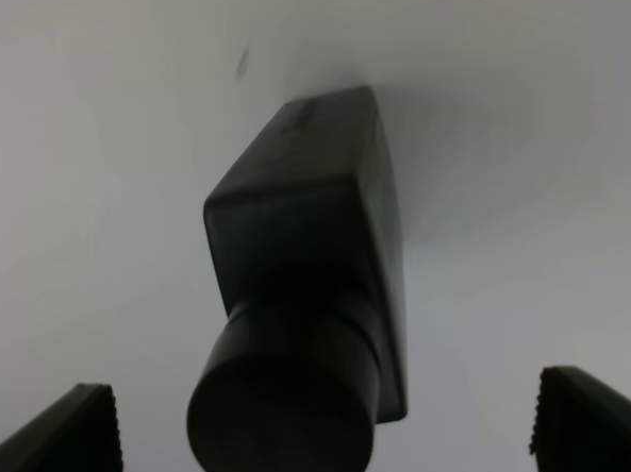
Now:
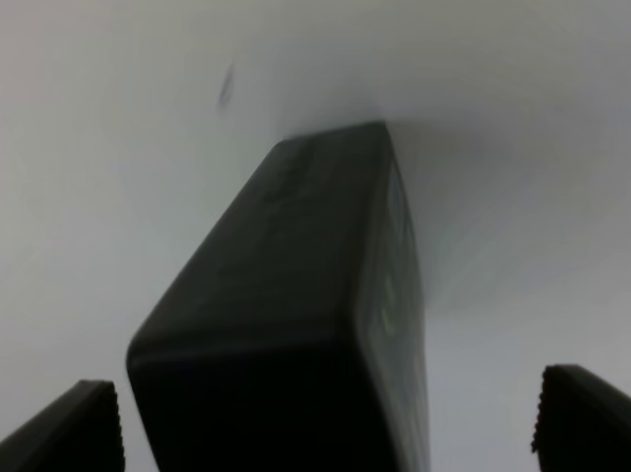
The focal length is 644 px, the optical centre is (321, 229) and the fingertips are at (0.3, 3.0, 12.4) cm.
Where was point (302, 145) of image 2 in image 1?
[306, 101]
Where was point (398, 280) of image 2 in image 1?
[388, 192]
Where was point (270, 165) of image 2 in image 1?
[283, 114]
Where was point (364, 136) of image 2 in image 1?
[356, 95]
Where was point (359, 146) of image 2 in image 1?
[352, 101]
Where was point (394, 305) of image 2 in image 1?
[382, 199]
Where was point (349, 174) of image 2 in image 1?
[347, 115]
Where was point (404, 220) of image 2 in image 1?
[389, 162]
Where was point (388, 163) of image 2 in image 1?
[376, 115]
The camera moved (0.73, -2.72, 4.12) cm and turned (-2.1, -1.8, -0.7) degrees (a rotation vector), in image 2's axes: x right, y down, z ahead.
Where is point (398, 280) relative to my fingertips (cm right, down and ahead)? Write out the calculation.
Same point in image 1: (388, 192)
Lens distortion: small
Without the rotation = (388, 192) rotated by (2.1, 1.8, 0.7) degrees = (409, 169)
Shift in y = 169 - 280 = -111 px
Pixels from centre = 169 - 229 = -60 px
Depth = (focal length * move down - pixels from centre * move ahead) / shift = (644 * (-2.72) - (-60) * 4.12) / (-111) = (-1751.68 - (-247.2)) / (-111) = -1504.48 / (-111) = 13.6 cm
Right of the camera = (x - centre x) * depth / focal length = (398 - 321) * 13.6 / 644 = 1.6 cm
Down from the camera = (y - centre y) * depth / focal length = (280 - 229) * 13.6 / 644 = 1.1 cm
From the fingertips = (right, down, depth) - fingertips = (1.6, 1.1, 13.6) - (0.3, 3.0, 12.4) = (1.3, -1.9, 1.2) cm
Between the fingers? no
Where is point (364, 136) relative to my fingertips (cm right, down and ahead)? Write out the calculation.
Same point in image 1: (356, 95)
Lens distortion: small
Without the rotation = (356, 95) rotated by (2.1, 1.8, 0.7) degrees = (379, 70)
Shift in y = 70 - 136 = -66 px
Pixels from centre = 70 - 229 = -159 px
Depth = (focal length * move down - pixels from centre * move ahead) / shift = (644 * (-2.72) - (-159) * 4.12) / (-66) = (-1751.68 - (-655.08)) / (-66) = -1096.6 / (-66) = 16.6 cm
Right of the camera = (x - centre x) * depth / focal length = (364 - 321) * 16.6 / 644 = 1.1 cm
Down from the camera = (y - centre y) * depth / focal length = (136 - 229) * 16.6 / 644 = -2.4 cm
From the fingertips = (right, down, depth) - fingertips = (1.1, -2.4, 16.6) - (0.3, 3.0, 12.4) = (0.8, -5.4, 4.2) cm
Between the fingers? no
